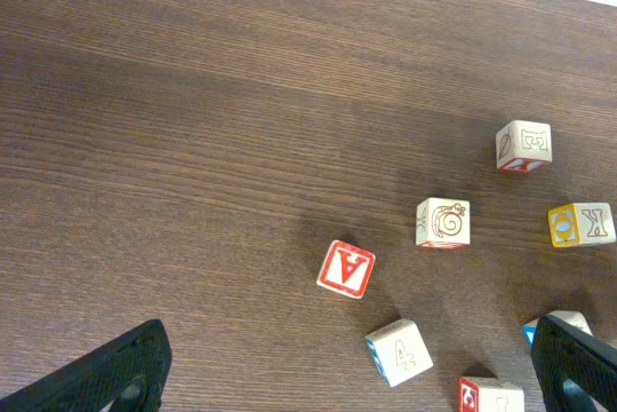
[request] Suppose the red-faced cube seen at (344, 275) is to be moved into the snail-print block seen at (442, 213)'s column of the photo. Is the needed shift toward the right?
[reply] yes
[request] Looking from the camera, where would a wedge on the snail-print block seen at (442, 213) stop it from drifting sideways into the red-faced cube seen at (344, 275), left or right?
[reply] left
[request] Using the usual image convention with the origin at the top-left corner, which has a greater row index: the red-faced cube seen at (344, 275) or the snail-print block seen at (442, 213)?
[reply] the red-faced cube
